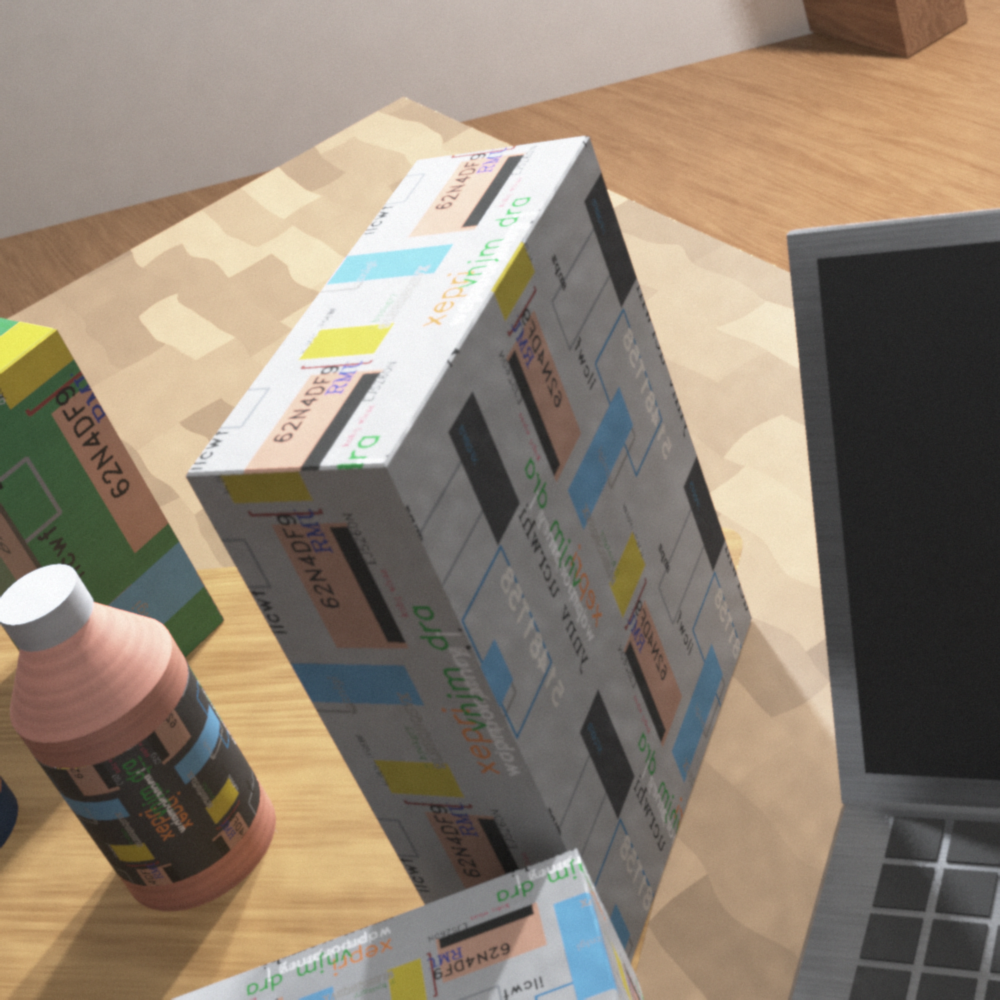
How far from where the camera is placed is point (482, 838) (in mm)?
519

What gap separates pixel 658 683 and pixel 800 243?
154 millimetres

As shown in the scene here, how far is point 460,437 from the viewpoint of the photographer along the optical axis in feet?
1.503

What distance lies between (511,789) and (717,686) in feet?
0.477

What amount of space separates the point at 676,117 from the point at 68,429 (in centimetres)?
214.9

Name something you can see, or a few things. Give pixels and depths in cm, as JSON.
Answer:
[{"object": "box", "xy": [490, 531], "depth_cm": 47.1}]

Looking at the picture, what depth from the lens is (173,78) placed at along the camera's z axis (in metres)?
3.025

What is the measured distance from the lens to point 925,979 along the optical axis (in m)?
0.490

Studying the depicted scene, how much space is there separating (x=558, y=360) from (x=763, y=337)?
0.315 meters

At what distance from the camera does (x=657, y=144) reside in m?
2.658

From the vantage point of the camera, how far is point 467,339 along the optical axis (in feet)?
1.519

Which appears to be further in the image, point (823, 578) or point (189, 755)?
point (189, 755)

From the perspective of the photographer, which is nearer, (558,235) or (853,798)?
(558,235)

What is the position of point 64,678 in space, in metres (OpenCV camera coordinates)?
(-0.149, 0.061, 0.581)

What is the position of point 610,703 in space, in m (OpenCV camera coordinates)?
(0.035, 0.064, 0.537)

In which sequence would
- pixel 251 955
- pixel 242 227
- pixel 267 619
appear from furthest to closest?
pixel 242 227 > pixel 251 955 > pixel 267 619

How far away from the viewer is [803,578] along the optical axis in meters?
0.663

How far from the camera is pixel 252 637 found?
0.755 meters
